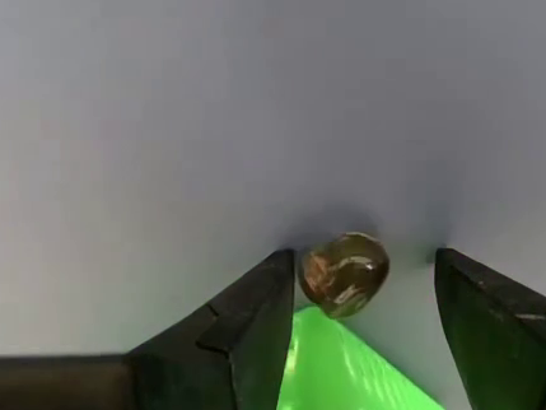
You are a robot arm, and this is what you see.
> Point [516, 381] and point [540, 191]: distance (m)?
Best guess: 0.044 m.
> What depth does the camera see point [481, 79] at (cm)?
Estimated at 7.2 cm.
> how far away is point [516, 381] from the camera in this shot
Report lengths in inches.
I'd estimate 2.5 in.
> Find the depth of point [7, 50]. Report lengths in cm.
Somewhere near 7.4 cm.
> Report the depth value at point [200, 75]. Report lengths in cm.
Its depth is about 7.5 cm.
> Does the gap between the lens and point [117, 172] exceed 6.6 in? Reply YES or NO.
NO.
